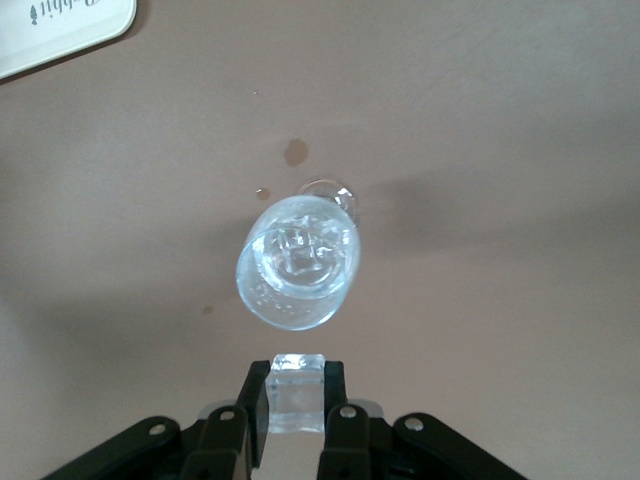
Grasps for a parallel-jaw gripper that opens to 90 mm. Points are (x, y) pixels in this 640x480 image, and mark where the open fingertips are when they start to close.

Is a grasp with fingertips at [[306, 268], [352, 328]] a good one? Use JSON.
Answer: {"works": true}

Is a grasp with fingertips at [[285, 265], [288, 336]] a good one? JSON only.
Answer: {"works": true}

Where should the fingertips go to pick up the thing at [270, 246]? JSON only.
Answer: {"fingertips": [[259, 210], [363, 265]]}

